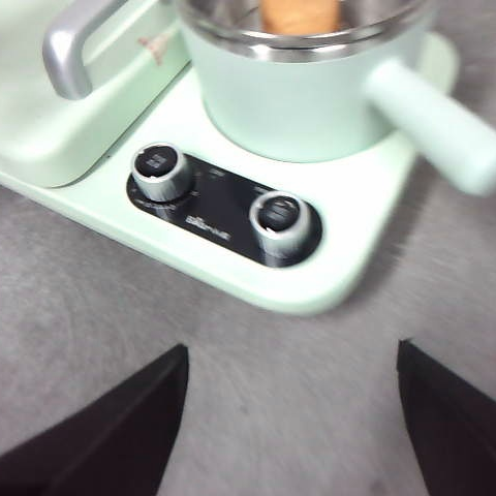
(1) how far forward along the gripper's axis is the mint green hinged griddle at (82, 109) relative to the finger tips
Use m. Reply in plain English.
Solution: Moving straight along its axis, the tool tip reaches the level of the mint green hinged griddle at (82, 109) after 0.203 meters.
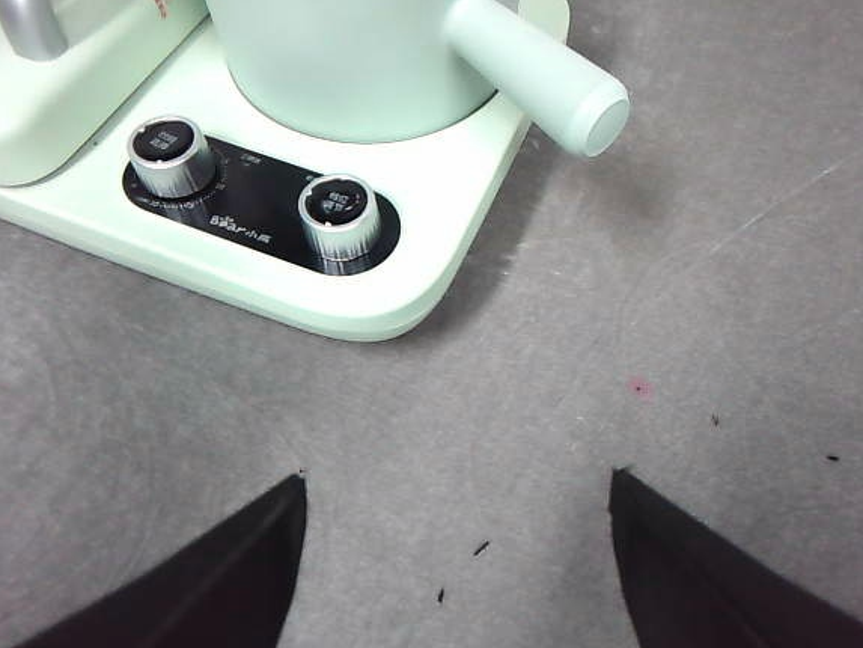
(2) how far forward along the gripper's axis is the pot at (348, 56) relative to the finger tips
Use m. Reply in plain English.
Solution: Moving straight along its axis, the tool tip reaches the level of the pot at (348, 56) after 0.207 meters.
